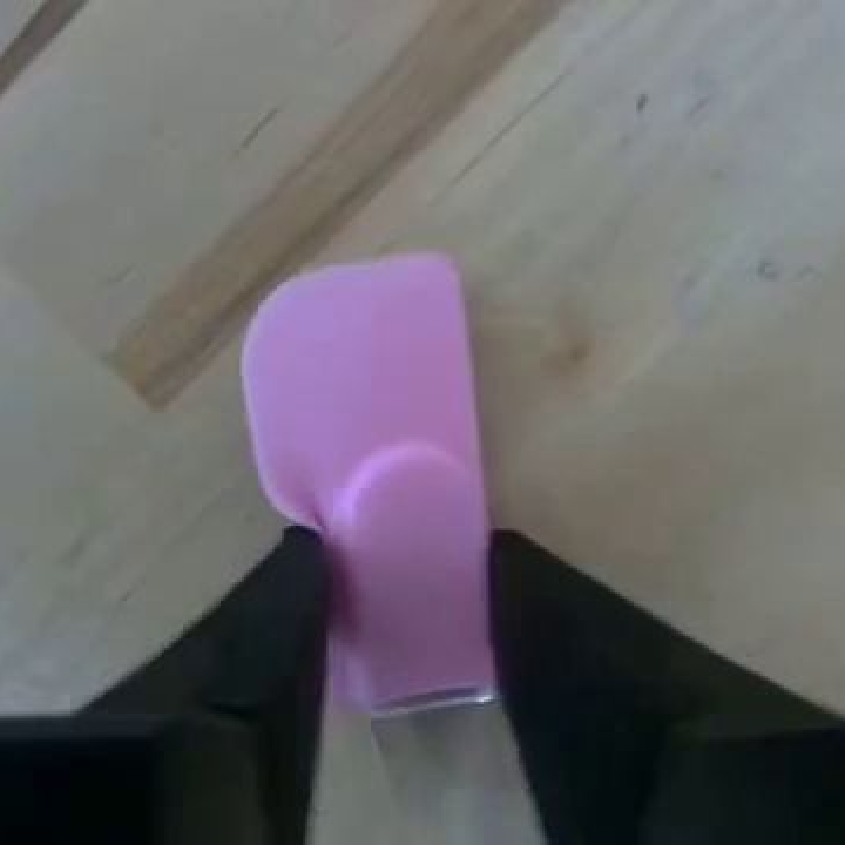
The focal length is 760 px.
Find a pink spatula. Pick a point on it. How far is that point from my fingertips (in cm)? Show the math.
Where the fingertips would meet: pixel (410, 562), depth ≈ 11.0 cm
Pink spatula: pixel (357, 343), depth ≈ 10.2 cm
Forward = object depth − fingertip depth = 10.2 − 11.0 = -0.8 cm
Right of the fingertips ≈ -0.8 cm
Down from the fingertips ≈ -3.0 cm
Distance = √(forward² + right² + down²) = √((-0.8)² + (-0.8)² + (-3.0)²) = 3.2 cm
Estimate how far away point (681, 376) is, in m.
0.104
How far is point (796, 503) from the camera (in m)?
0.106
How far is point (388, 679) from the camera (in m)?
0.103
